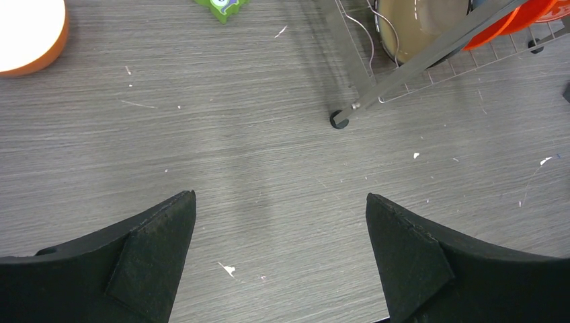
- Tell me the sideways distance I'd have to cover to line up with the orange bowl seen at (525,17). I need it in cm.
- About 28.6 cm right, I think.
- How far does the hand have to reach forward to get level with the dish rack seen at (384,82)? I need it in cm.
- Around 13.6 cm to go.
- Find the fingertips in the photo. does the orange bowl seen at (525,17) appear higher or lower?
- The orange bowl seen at (525,17) is higher in the photo.
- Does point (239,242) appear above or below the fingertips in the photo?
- Point (239,242) appears below the fingertips in the photo.
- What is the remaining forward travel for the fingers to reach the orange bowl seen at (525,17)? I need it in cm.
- Estimated 26.7 cm.
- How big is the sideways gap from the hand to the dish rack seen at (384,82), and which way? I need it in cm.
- I'd say 9.1 cm right.
